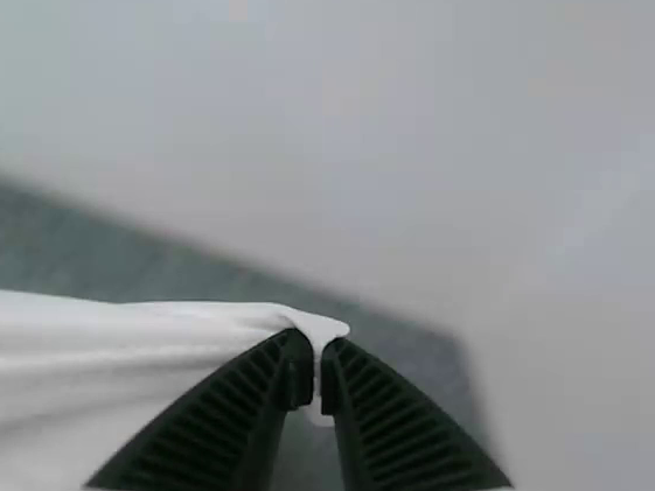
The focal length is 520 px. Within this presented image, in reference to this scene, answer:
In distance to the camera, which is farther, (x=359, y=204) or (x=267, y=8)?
(x=359, y=204)

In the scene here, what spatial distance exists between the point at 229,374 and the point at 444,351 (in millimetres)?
650

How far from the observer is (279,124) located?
526 mm

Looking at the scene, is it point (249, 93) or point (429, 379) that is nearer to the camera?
point (249, 93)

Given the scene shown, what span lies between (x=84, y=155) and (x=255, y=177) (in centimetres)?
16.5

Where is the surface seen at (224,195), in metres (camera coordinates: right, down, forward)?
(-0.111, -0.054, 0.576)

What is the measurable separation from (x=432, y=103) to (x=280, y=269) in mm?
271

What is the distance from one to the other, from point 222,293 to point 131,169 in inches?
6.18

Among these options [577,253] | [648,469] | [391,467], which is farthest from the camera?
[577,253]

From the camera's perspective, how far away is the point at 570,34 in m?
0.487

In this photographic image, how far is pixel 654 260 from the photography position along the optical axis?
56.3cm

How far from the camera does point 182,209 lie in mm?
585

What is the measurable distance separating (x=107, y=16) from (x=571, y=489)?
0.664 meters

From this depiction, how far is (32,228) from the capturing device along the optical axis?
512 mm

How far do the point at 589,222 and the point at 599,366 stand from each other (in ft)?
0.571

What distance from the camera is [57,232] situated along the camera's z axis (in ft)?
1.720

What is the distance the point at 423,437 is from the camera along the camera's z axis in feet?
0.300

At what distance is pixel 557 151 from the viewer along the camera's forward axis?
0.575 meters

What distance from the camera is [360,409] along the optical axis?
102 millimetres

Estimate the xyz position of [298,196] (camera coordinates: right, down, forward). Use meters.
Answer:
(-0.032, -0.054, 0.586)

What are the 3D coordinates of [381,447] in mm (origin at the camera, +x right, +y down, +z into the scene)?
(9, 35, 91)

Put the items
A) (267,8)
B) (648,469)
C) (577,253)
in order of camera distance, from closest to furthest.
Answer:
(267,8), (648,469), (577,253)

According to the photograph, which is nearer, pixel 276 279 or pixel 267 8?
pixel 267 8
